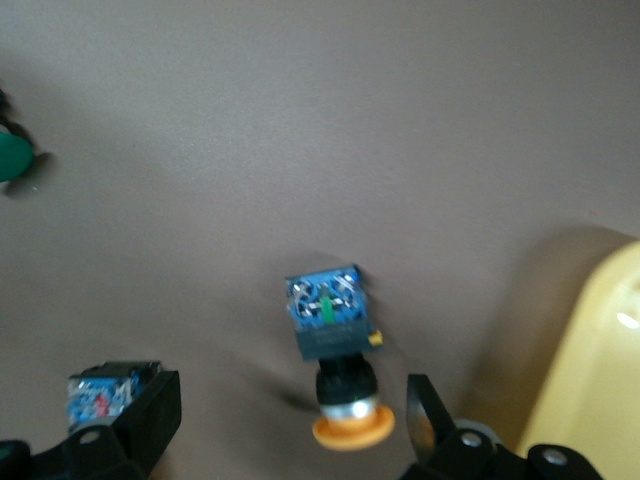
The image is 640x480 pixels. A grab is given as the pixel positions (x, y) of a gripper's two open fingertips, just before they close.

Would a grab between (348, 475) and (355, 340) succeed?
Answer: No

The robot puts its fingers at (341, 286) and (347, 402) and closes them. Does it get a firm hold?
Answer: No

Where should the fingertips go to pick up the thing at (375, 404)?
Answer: [[288, 355], [402, 333]]

